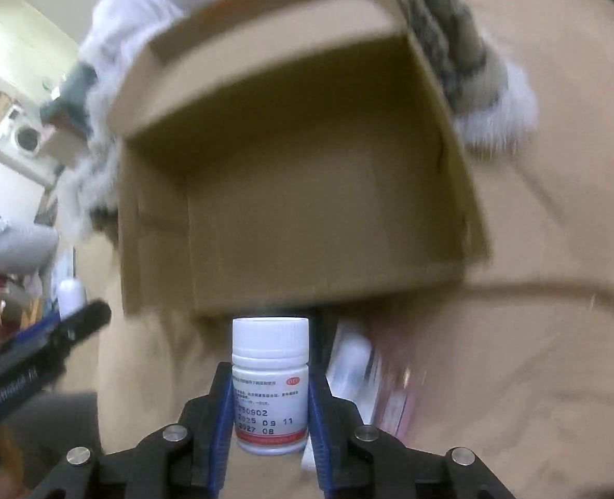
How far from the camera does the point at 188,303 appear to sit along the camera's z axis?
0.318 m

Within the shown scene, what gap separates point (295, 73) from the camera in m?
0.234

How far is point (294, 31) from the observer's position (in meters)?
0.244

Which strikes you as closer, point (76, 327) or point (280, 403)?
point (280, 403)

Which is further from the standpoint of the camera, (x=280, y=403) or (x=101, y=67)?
(x=101, y=67)

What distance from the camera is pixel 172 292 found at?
0.982 ft

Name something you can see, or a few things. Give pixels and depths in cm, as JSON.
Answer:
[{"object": "white pill bottle", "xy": [270, 385], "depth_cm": 9.5}]

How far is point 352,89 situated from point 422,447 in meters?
0.299

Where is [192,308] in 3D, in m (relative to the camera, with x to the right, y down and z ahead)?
(-0.120, 0.061, 0.320)

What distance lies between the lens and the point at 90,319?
15.4 cm

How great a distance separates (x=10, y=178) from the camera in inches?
67.46

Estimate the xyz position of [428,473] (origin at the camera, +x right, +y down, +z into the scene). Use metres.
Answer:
(0.032, 0.053, 0.060)

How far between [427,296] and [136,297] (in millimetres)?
248

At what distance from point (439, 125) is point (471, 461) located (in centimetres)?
21.7

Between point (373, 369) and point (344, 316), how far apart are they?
0.055 meters

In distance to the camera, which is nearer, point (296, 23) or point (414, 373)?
point (414, 373)

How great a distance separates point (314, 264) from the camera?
289 mm

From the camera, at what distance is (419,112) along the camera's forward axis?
0.276 meters
